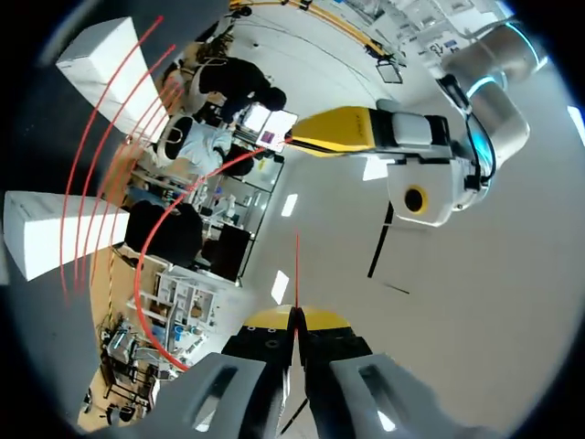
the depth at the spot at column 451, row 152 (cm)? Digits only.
11.4

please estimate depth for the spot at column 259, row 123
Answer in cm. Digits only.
224.6

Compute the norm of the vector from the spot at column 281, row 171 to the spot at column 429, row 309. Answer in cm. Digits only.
581.6

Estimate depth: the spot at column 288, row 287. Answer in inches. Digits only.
136.7

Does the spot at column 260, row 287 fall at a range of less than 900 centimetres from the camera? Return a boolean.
True

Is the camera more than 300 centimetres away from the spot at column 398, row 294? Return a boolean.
False

